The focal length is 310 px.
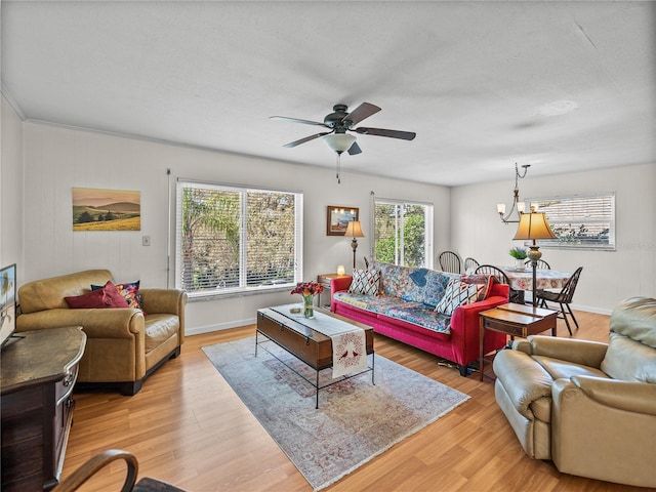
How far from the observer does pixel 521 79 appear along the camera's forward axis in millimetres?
2225

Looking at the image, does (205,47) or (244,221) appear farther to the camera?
(244,221)

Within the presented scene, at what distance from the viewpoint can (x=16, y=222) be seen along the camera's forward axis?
9.29 ft

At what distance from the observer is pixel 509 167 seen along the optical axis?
506cm

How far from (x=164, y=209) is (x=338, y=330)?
268 cm

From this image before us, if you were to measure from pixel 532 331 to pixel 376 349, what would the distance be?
1.64 meters

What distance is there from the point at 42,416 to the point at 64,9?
2081 mm

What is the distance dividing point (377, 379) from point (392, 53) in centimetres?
261

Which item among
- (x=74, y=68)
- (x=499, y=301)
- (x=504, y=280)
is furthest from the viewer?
(x=504, y=280)

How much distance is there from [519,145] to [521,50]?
2.28 m

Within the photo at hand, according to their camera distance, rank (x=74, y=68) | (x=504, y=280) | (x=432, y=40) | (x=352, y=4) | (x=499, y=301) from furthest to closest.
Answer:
1. (x=504, y=280)
2. (x=499, y=301)
3. (x=74, y=68)
4. (x=432, y=40)
5. (x=352, y=4)

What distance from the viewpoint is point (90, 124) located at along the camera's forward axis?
316cm

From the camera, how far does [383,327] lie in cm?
371

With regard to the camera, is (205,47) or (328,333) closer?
(205,47)

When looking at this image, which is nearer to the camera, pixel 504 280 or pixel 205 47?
pixel 205 47

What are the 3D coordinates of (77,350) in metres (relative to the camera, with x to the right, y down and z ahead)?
(-1.53, 0.64, 1.87)

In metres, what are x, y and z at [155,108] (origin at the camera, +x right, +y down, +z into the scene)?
(-1.56, -1.25, 2.77)

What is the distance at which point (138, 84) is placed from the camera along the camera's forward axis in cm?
233

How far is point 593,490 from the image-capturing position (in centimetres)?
164

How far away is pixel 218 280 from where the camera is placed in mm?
4230

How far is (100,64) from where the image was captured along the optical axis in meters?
2.04

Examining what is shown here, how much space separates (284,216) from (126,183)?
209 centimetres

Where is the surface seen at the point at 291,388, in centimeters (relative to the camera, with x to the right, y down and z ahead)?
(-32, 124, 266)
